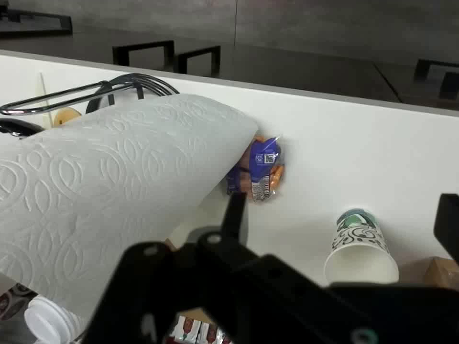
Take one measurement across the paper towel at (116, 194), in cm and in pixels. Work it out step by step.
Real size ≈ 14.8 cm
Edges: (47, 130), (164, 239)
Size in pixels = √((164 − 47)² + (239 − 130)²) = 160 px
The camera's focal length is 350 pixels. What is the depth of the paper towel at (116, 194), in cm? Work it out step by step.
Distance = focal length × real size ÷ size in pixels = 350 × 14.8 ÷ 160 = 32.4 cm
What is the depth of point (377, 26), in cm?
133.5
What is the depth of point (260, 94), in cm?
47.2
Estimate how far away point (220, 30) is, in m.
1.355
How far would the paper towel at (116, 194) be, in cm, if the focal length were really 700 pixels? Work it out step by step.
Distance = focal length × real size ÷ size in pixels = 700 × 14.8 ÷ 160 = 64.8 cm
